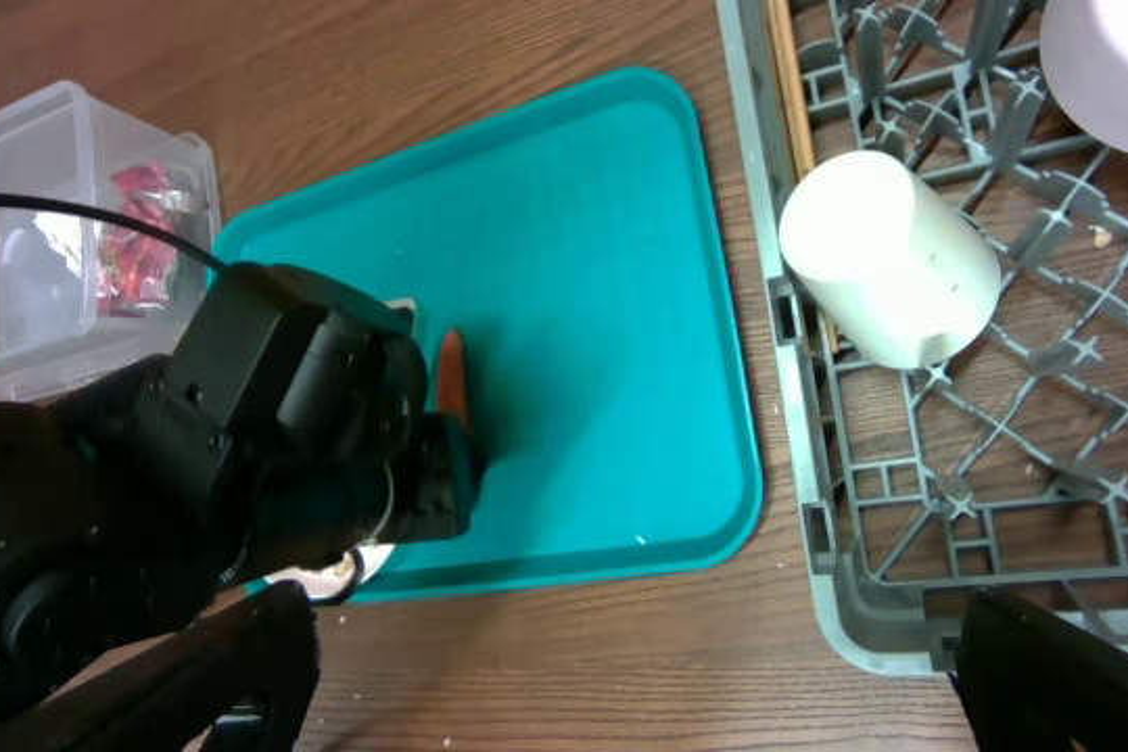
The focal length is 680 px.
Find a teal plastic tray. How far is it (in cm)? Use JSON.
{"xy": [531, 222], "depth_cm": 44.7}
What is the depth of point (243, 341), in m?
0.229
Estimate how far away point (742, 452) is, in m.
0.386
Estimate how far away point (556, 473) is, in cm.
42.9
